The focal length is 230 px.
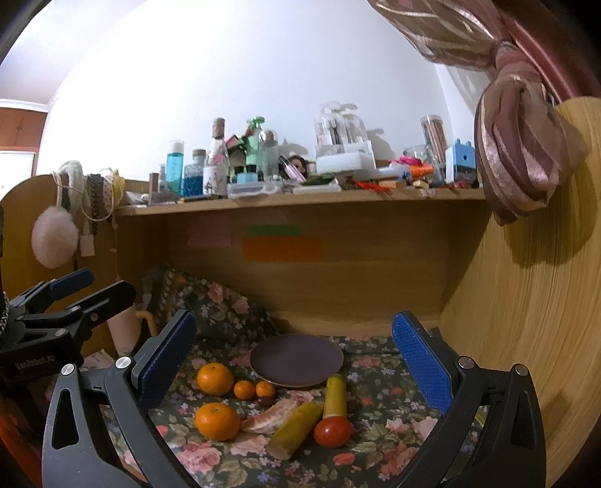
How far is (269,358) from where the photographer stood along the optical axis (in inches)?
18.05

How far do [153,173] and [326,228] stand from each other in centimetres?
41.6

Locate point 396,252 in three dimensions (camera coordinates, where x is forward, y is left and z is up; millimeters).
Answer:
(509, -238, -9)

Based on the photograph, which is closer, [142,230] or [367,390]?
[367,390]

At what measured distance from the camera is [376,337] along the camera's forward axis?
532mm

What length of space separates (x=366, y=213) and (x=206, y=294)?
41.5 centimetres

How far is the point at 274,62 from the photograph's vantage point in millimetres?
512

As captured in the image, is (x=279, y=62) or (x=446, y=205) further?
(x=279, y=62)

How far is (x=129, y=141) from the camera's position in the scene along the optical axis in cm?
65.6

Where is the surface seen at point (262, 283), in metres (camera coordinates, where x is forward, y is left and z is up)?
(0.596, 0.083, -0.091)

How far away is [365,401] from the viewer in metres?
0.320

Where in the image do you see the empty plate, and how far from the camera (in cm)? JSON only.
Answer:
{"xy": [296, 360], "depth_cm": 45.8}

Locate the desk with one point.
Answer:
(375, 451)

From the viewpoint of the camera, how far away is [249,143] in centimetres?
47.8

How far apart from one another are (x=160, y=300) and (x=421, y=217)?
0.651 meters

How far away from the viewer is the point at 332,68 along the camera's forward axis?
48.3 centimetres

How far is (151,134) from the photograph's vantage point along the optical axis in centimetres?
63.0

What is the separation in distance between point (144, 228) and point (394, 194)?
0.600 meters

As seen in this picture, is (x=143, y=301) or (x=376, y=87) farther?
(x=143, y=301)
